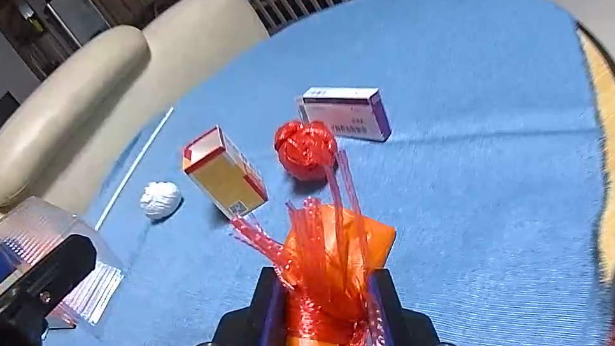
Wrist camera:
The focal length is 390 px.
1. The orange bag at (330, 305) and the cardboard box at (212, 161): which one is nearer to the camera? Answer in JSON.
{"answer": "orange bag"}
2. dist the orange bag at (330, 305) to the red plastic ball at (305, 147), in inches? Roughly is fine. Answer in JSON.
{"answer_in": 9}
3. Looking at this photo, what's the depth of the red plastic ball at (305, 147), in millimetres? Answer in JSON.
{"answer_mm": 350}
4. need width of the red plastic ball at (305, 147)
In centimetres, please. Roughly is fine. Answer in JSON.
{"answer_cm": 6}
